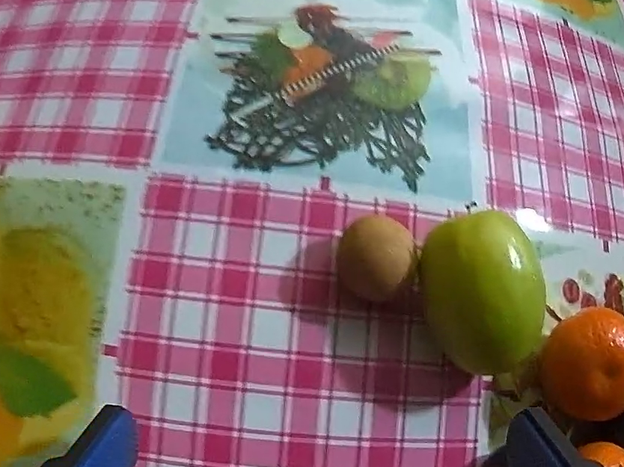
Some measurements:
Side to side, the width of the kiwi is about 24 millimetres.
